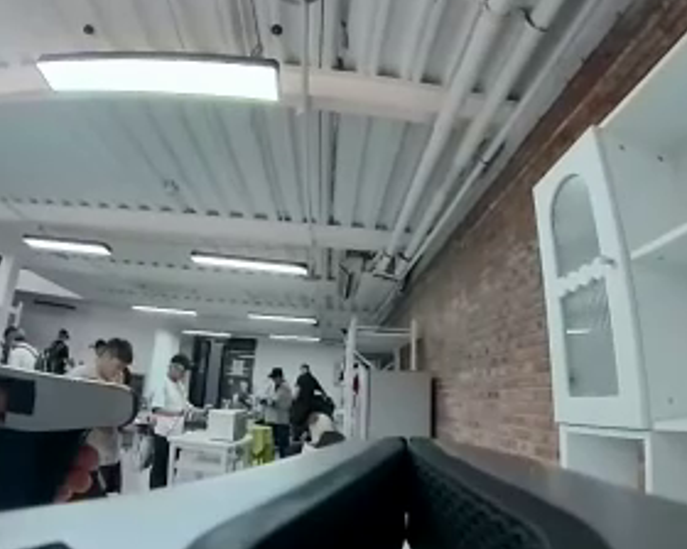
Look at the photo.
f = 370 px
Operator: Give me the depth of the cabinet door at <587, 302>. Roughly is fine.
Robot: 2 ft.
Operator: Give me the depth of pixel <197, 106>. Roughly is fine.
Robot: 7 ft.
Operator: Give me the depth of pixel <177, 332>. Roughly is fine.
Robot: 17 ft.
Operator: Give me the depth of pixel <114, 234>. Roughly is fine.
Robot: 12 ft.
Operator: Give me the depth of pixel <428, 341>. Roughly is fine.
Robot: 10 ft.
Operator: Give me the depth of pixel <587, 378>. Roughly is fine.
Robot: 2 ft.
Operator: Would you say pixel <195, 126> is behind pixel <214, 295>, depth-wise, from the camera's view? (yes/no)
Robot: No.
